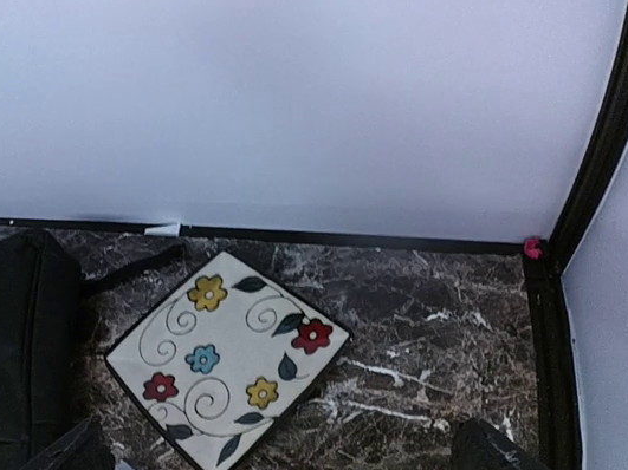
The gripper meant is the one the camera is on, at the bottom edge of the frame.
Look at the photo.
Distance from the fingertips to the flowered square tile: three hundred forty-five millimetres.
